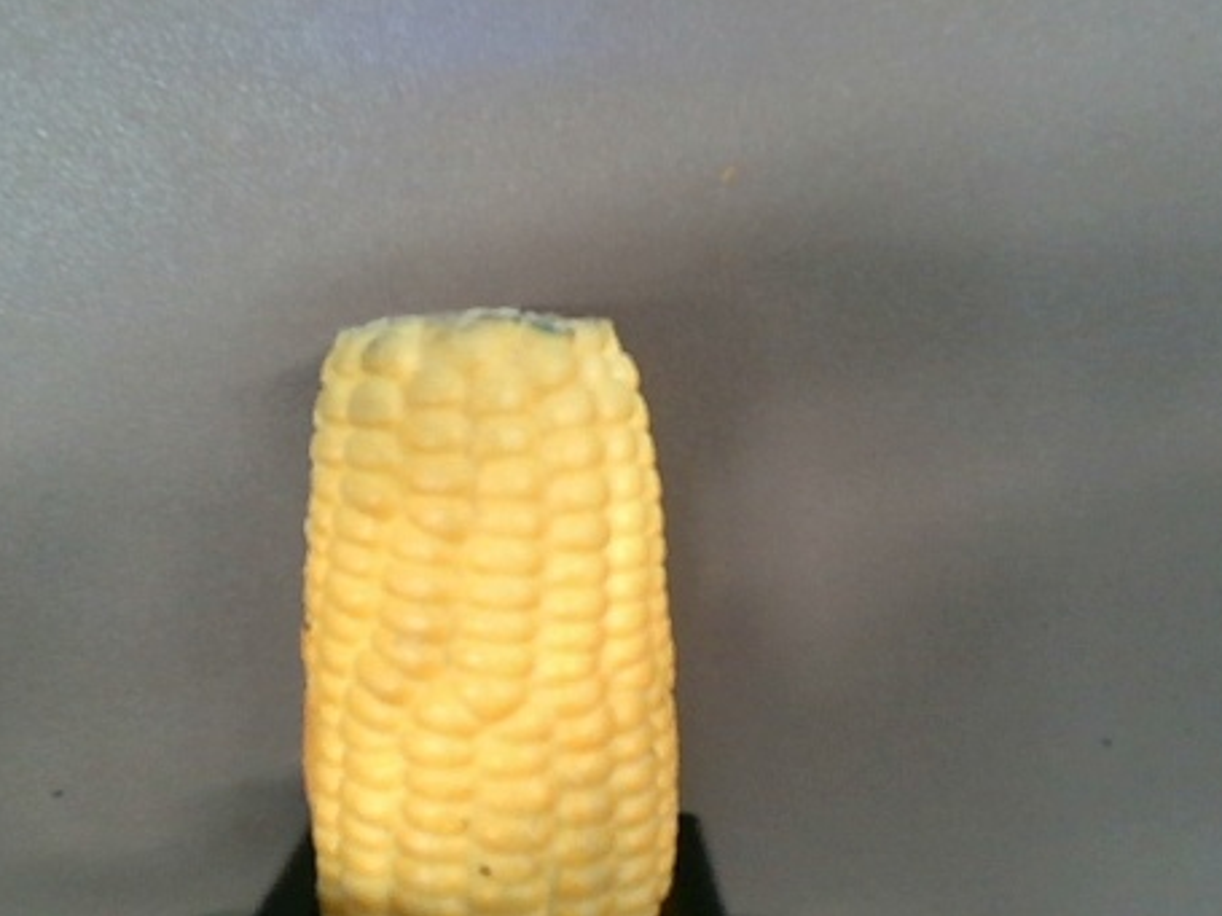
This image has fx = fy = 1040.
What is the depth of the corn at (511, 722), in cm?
12.3
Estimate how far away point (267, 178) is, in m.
0.14
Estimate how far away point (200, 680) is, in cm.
15.5
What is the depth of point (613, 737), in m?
0.12
